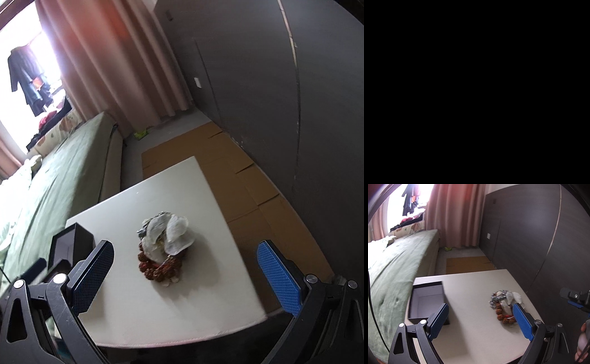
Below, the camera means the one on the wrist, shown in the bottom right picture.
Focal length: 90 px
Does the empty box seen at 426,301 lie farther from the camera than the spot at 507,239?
No.
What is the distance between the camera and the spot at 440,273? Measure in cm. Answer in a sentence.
The spot at 440,273 sits 103.1 cm from the camera.
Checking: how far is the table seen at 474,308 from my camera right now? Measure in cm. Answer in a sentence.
The table seen at 474,308 lies at roughly 24.5 cm from the camera.
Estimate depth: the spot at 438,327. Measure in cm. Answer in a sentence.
The depth of the spot at 438,327 is 7.0 cm.
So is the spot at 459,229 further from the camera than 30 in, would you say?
Yes.
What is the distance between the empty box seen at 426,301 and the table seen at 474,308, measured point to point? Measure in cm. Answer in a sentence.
The segment joining the empty box seen at 426,301 and the table seen at 474,308 has a length of 15.8 cm.
